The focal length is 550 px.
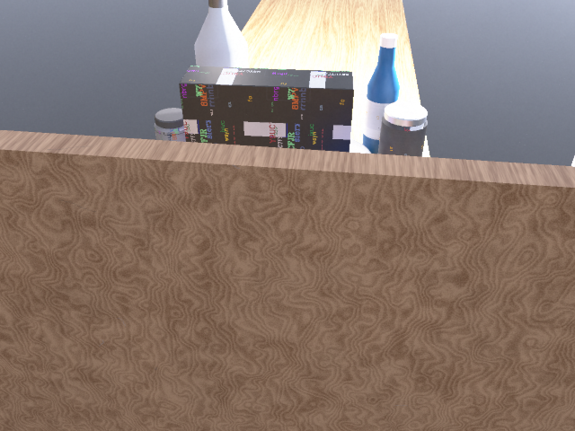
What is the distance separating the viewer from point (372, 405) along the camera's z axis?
0.358 meters

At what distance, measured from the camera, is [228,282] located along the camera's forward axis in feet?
1.014

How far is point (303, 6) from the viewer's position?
6.444 feet

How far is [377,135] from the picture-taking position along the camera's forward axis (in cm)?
104.4

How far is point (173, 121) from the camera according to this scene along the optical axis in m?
0.979

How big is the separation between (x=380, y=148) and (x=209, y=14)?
37.3cm

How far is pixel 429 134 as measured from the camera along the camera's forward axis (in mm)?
2503

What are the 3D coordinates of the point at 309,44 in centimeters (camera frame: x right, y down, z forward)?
(6.6, -51.1, 162.7)

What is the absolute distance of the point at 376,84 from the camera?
99.4cm

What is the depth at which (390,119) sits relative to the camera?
3.091 feet

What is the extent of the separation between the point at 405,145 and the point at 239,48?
32.6 cm

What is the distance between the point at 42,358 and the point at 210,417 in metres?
0.122

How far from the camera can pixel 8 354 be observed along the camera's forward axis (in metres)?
0.374

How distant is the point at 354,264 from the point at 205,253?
0.266 ft

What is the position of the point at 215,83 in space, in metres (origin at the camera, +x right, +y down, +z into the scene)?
(-0.079, -0.144, 0.597)

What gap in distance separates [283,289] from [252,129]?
34.9cm

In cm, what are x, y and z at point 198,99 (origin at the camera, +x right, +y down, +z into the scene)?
(-9.9, -12.9, 60.8)

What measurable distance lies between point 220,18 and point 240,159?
26.50 inches
